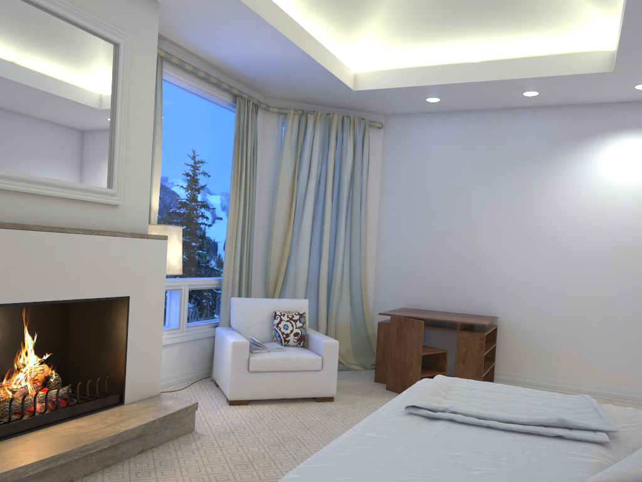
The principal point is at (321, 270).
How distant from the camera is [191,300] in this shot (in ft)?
14.4

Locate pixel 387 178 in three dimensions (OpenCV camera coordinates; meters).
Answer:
(0.67, -0.92, 5.54)

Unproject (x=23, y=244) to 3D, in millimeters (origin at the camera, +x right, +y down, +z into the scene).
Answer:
(-1330, -118, 2482)

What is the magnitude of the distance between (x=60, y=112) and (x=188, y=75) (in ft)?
5.26

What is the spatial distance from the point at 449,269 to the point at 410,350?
124 cm

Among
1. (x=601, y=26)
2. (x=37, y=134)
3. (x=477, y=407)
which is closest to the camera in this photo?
(x=477, y=407)

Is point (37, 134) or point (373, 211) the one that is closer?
point (37, 134)

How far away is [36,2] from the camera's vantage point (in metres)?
2.53

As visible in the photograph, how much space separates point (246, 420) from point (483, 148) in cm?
330

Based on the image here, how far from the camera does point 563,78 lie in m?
4.16

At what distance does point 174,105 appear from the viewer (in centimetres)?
416

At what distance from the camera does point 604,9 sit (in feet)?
12.3

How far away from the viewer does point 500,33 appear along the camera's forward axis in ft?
13.9

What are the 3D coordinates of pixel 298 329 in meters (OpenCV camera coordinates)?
(-0.18, 0.45, 4.28)

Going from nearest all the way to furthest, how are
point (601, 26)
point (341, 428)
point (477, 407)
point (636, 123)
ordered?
point (477, 407) → point (341, 428) → point (601, 26) → point (636, 123)

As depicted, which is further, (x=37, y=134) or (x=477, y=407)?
(x=37, y=134)

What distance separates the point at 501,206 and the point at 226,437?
10.8 feet

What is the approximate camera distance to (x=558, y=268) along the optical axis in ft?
16.0

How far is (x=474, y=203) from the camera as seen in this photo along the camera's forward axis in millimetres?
5182

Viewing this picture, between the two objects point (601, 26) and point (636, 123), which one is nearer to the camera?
point (601, 26)

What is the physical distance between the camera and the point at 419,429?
1.84m

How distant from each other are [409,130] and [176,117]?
2336 mm

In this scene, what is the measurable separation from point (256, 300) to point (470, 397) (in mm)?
2404
